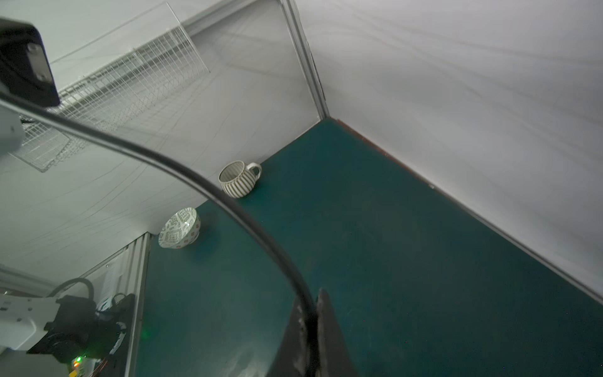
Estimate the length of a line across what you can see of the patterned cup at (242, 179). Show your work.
Actual span ≈ 11.4 cm
Opposite edges: (224, 168), (254, 186)
Span in pixels = √((254 - 224)² + (186 - 168)²) = 35 px
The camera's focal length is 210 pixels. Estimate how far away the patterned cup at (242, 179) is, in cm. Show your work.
Depth = focal length · actual span / span in pixels = 210 · 11.4 / 35 = 68.4 cm
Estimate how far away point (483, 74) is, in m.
0.285
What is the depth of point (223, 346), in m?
0.411
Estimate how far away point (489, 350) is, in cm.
29.2
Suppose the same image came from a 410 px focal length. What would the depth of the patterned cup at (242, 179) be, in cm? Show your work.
Depth = focal length · actual span / span in pixels = 410 · 11.4 / 35 = 133.5 cm
